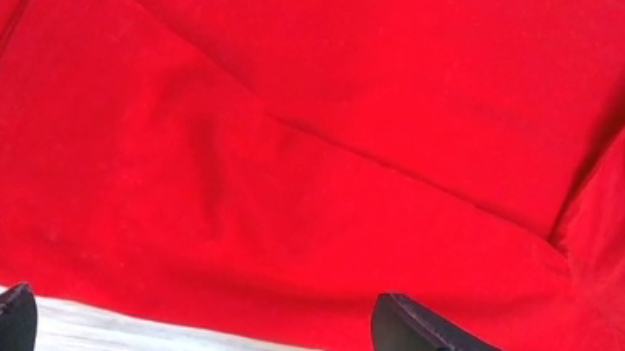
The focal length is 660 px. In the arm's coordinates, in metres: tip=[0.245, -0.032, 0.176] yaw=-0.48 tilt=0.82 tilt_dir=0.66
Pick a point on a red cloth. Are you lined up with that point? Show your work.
Red cloth: pixel (310, 61)
Going straight down, the gripper lands at: (63, 207)
Error right in the picture ≈ 0.126 m
Error up in the picture ≈ 0.068 m
Picture right, in the arm's axes = (cos(yaw), sin(yaw)) = (cos(-0.48), sin(-0.48)) = (0.887, -0.462)
Picture up, in the arm's axes = (-sin(yaw), cos(yaw)) = (0.462, 0.887)
Move = error right × picture right + error up × picture up = 0.126 × (0.887, -0.462) + 0.068 × (0.462, 0.887) = (0.143, 0.002) m
Target = tip + move = (0.245, -0.032) + (0.143, 0.002) = (0.388, -0.030) m
Length of the move = √(0.143² + 0.002²) = 0.143 m
Lined up (within 0.02 m)? 0.143 ≥ 0.02, so no
